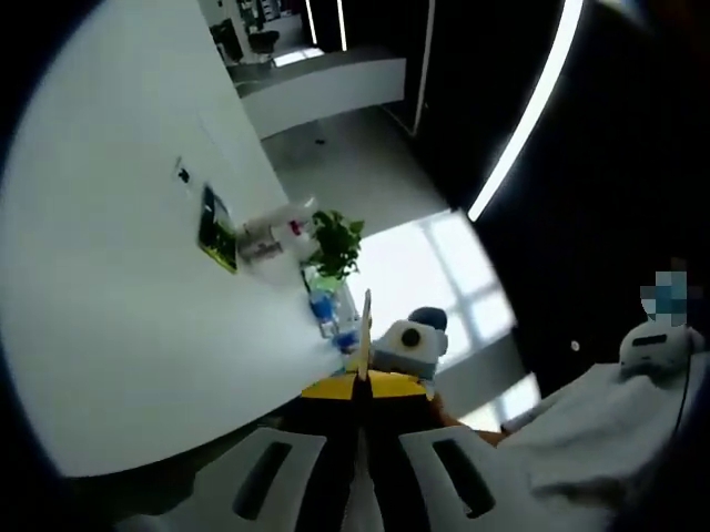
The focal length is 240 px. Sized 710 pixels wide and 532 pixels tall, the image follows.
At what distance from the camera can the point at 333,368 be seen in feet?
3.078

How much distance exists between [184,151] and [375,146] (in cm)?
333.4

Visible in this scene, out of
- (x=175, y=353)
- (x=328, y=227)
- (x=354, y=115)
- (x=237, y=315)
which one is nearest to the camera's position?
(x=175, y=353)

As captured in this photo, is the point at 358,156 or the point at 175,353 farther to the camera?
the point at 358,156

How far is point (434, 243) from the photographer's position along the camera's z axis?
8.945ft

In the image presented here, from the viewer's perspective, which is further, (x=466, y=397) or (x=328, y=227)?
(x=466, y=397)

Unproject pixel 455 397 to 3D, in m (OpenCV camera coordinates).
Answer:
(1.064, 1.453, 2.152)

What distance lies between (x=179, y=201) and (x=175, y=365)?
0.733ft

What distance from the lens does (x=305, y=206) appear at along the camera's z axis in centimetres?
43.8

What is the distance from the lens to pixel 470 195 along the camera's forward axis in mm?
2919

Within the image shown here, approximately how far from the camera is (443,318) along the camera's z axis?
1.330 meters

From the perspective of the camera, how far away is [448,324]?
243.2 cm

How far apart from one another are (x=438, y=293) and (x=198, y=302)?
2.561 metres

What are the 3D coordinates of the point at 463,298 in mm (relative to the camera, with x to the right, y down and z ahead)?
(1204, 379, 2522)

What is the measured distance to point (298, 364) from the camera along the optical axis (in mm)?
548

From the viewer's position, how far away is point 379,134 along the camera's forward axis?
3.267m

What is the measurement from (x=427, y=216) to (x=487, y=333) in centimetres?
161.0

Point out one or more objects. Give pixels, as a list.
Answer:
- white table (123, 333)
